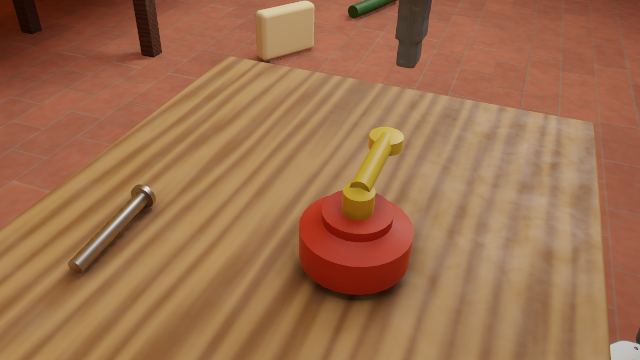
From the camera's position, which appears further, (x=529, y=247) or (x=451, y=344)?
(x=529, y=247)

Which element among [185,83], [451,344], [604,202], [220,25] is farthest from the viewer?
[220,25]

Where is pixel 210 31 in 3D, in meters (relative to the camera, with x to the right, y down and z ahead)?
(-0.649, -0.880, 3.298)

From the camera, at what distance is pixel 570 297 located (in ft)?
1.729

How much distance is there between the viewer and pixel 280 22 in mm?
2882

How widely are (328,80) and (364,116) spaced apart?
128mm

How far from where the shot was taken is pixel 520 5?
3.867m

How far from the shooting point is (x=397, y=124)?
788 millimetres

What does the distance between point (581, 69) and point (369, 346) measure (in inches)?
116.66

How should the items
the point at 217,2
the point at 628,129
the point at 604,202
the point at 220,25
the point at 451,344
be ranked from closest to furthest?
the point at 451,344 → the point at 604,202 → the point at 628,129 → the point at 220,25 → the point at 217,2

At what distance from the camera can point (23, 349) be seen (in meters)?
0.462

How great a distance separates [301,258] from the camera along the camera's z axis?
0.532 m

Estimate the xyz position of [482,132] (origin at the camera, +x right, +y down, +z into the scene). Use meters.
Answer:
(0.227, -0.066, 0.777)

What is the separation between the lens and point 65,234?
0.579 meters

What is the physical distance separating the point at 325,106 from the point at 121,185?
0.319 metres

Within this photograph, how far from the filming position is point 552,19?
3.647 m

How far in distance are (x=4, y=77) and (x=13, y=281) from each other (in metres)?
2.598

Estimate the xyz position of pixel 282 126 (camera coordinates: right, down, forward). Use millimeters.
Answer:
(-52, -74, 775)

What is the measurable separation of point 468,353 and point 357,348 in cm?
9.4

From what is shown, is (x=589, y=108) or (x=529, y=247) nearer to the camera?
(x=529, y=247)

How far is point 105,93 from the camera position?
2.612 meters

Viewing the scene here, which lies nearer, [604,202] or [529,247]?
[529,247]

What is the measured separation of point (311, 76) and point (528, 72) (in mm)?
2357
